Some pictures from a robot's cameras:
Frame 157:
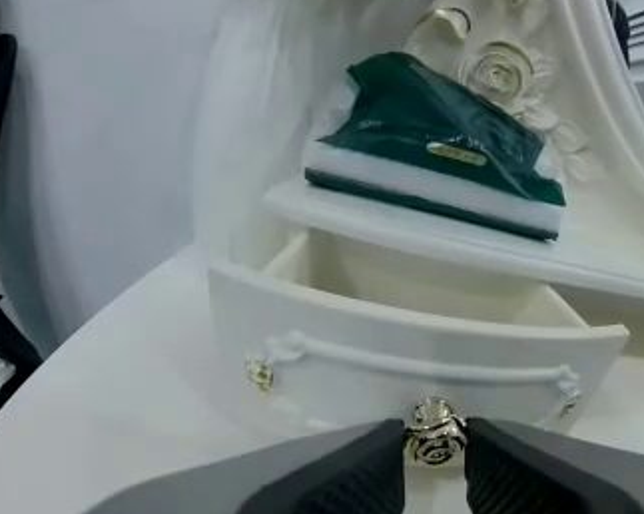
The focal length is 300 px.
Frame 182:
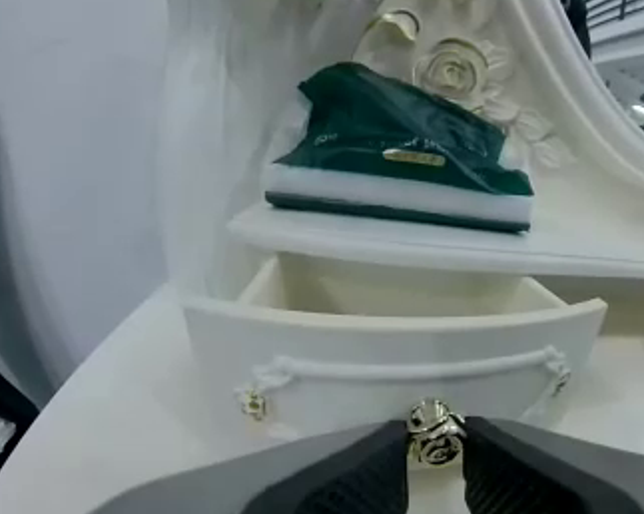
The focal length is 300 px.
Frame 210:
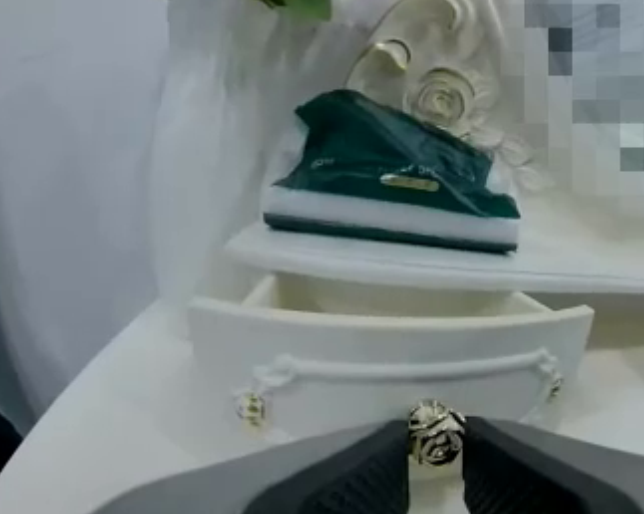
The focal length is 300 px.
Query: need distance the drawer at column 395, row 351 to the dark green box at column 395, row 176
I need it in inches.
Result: About 3.8 inches, straight-line.
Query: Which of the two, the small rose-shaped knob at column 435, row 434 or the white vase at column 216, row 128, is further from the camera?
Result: Probably the white vase.
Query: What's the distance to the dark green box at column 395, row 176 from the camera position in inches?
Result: It's roughly 6.3 inches from the lens.
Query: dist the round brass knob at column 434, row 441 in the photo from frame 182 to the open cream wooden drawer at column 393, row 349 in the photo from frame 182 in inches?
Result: Best guess: 1.5 inches.
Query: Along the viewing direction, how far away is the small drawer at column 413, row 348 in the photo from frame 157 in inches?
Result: It's 4.0 inches away.
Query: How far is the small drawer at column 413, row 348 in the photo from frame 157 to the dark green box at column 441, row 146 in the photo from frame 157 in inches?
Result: Looks like 4.2 inches.
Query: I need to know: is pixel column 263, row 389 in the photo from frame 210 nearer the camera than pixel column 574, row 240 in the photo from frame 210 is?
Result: Yes.
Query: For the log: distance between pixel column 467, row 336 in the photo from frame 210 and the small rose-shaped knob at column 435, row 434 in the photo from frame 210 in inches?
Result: It's about 1.5 inches.
